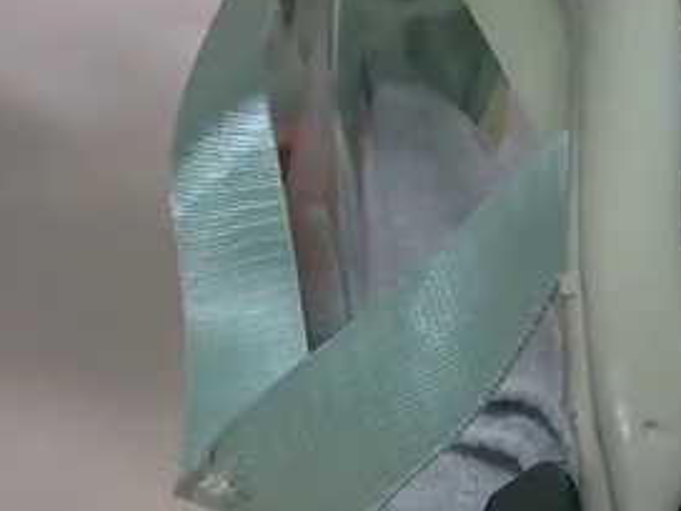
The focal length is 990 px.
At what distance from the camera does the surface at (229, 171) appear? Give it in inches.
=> 7.7
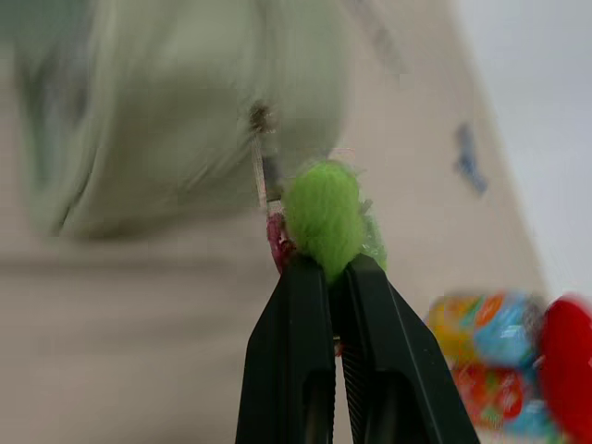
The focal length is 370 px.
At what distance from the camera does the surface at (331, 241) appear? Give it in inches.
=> 3.1
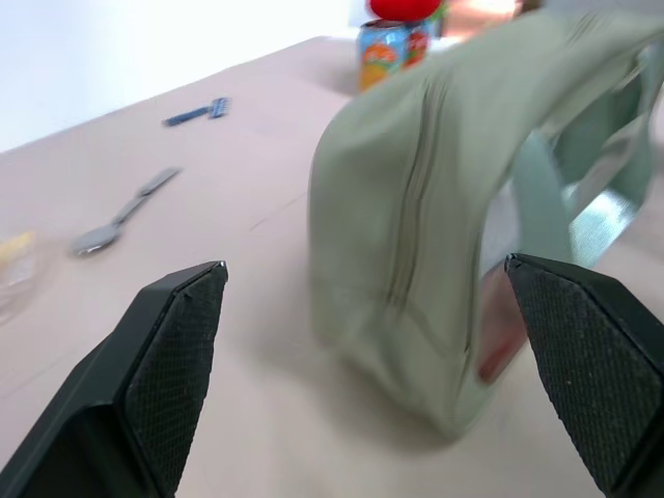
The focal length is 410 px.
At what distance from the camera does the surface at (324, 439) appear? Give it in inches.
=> 8.0
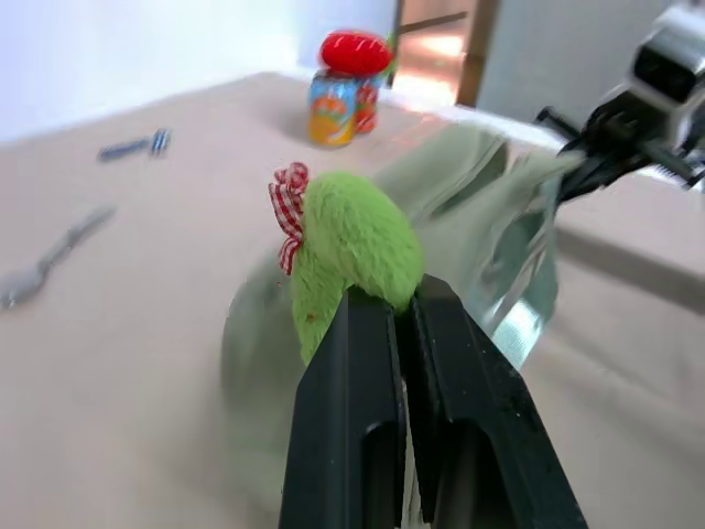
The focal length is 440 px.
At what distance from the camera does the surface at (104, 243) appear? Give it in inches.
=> 14.8
